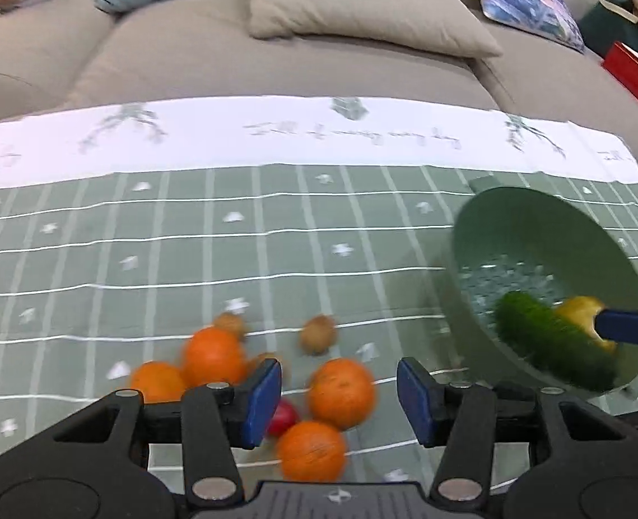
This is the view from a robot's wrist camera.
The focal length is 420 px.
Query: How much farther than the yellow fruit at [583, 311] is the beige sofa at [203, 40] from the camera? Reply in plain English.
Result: Just about 330 mm.
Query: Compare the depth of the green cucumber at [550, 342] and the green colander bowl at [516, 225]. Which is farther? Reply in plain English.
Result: That's the green colander bowl.
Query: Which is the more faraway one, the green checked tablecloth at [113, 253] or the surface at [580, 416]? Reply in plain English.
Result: The farther one is the green checked tablecloth at [113, 253].
